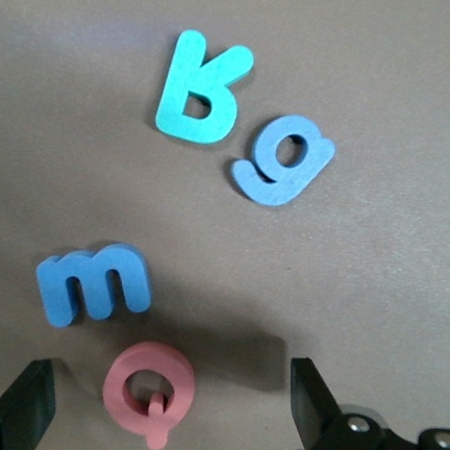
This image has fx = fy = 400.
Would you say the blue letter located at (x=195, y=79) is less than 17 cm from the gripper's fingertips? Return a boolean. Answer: True
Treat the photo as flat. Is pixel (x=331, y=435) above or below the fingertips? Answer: Below
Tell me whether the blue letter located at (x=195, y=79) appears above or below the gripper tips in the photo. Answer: Above
